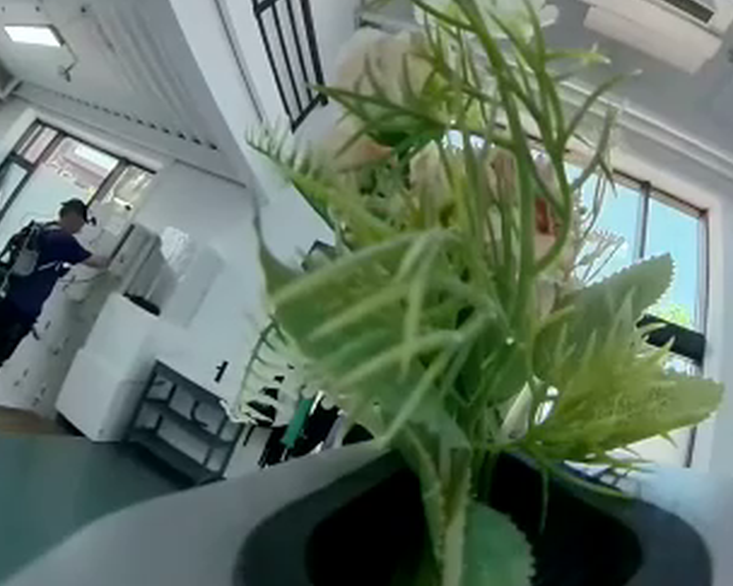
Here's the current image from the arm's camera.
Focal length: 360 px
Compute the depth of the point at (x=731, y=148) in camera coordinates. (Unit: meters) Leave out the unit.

3.081

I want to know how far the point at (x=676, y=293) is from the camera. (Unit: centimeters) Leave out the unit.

313.4

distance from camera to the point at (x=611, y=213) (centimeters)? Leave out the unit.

355.5

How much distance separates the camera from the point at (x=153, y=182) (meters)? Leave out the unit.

3.856

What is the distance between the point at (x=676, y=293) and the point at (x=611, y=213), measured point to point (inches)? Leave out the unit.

47.3

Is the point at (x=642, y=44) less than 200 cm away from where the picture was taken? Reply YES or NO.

NO

